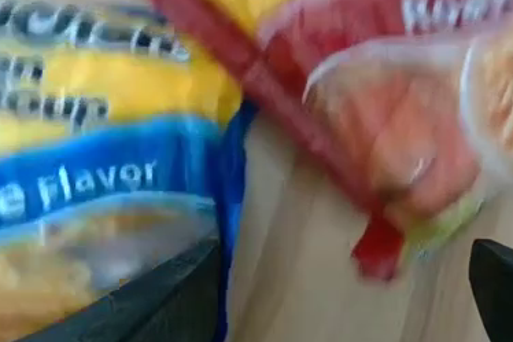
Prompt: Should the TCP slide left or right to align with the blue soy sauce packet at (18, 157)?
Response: left

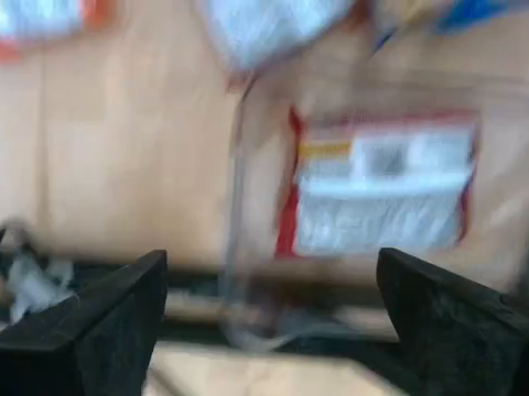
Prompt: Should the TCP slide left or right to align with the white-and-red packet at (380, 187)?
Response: right

